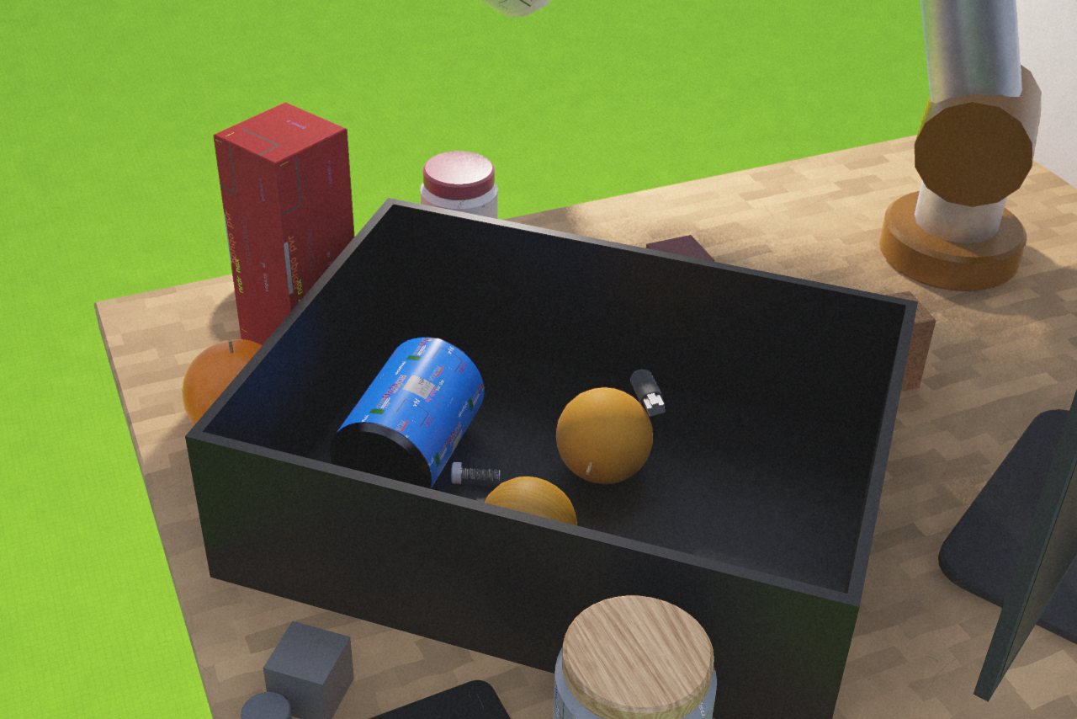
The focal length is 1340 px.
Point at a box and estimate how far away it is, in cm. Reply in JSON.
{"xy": [282, 210], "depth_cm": 94.0}
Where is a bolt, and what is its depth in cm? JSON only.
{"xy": [470, 474], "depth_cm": 93.5}
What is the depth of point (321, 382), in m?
0.958
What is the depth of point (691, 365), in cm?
101.4
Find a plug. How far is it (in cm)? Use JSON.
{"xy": [648, 391], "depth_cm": 92.7}
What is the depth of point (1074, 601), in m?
0.856
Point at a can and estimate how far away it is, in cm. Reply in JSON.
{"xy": [411, 413], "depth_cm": 89.0}
